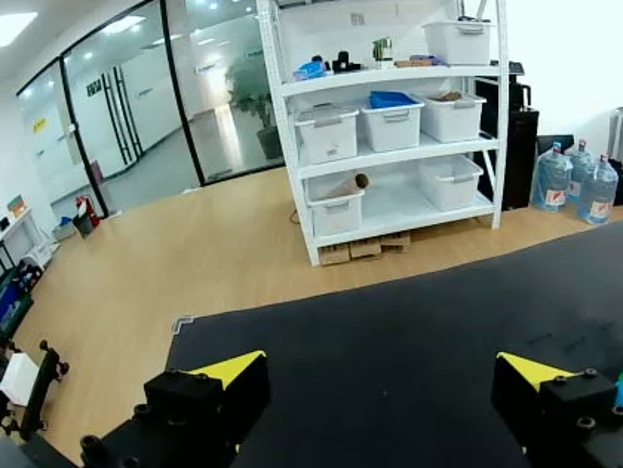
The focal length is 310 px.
> From the camera's viewpoint, is the surface at column 396, row 440 closer in than the surface at column 528, row 76? Reply YES or NO.
YES
> What margin of depth does the surface at column 177, row 24 have over the surface at column 313, row 95 in metres?
The surface at column 177, row 24 is farther by 0.57 meters.
> What depth does the camera see the surface at column 307, row 182 at in metres?
Close to 1.68 meters.
> Depth reading at the surface at column 491, row 79 in metres?
It's roughly 1.37 meters from the lens.
> Compute the norm of the vector from the surface at column 396, row 440 to the surface at column 528, row 76. (in metres)
The distance is about 2.20 meters.
> Depth reading at the surface at column 441, row 204 in metres?
I'd say 1.61 meters.
